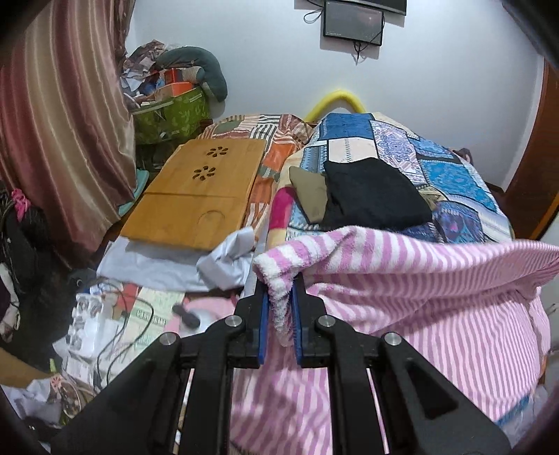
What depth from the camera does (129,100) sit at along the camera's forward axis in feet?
3.381

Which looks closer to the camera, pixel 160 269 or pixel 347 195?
pixel 347 195

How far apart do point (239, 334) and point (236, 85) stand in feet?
5.635

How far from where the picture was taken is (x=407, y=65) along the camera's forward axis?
3.331 ft

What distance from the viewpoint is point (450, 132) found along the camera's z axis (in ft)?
4.212

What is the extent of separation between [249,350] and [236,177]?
58.5 centimetres

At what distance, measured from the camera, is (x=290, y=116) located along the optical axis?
96.4 centimetres

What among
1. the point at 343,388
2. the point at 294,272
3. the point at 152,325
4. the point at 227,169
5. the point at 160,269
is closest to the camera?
the point at 343,388

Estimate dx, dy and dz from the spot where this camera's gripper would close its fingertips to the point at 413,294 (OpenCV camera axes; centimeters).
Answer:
(11.3, 2.3, 1.9)

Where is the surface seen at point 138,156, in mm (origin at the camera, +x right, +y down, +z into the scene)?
(-1147, -560, 1404)

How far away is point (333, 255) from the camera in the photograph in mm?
133

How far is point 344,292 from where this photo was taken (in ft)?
0.493

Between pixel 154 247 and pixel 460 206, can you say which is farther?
pixel 154 247

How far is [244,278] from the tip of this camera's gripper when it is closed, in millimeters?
306

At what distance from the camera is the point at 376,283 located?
0.484 ft

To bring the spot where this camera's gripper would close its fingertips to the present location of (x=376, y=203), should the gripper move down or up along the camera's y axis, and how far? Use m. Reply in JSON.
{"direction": "up", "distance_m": 0.081}

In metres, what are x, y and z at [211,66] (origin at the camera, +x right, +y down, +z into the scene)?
(-0.482, -1.125, 1.151)

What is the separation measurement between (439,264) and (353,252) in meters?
0.085

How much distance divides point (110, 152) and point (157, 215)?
1042 millimetres

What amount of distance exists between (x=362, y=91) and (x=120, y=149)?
1754 millimetres

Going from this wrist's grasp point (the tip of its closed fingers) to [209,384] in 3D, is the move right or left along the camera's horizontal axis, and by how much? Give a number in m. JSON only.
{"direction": "left", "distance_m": 0.020}

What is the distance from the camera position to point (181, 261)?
483 millimetres

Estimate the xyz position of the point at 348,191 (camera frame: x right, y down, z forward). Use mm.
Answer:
(143, -71, 427)

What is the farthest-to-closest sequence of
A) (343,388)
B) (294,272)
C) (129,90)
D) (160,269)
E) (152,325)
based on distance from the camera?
(129,90) → (160,269) → (152,325) → (294,272) → (343,388)

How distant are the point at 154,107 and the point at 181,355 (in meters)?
1.528

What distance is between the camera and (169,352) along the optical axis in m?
0.058

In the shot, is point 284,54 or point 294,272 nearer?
point 294,272
